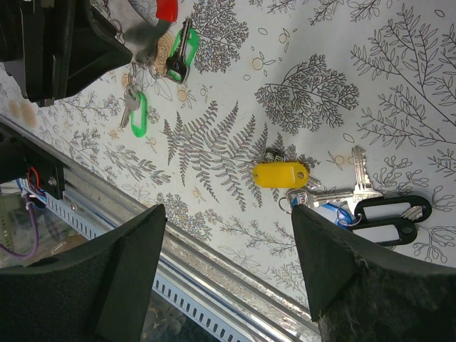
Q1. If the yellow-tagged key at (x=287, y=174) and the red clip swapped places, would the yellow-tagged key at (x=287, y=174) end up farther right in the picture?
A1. No

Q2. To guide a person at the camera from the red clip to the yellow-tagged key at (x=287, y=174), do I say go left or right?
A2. Right

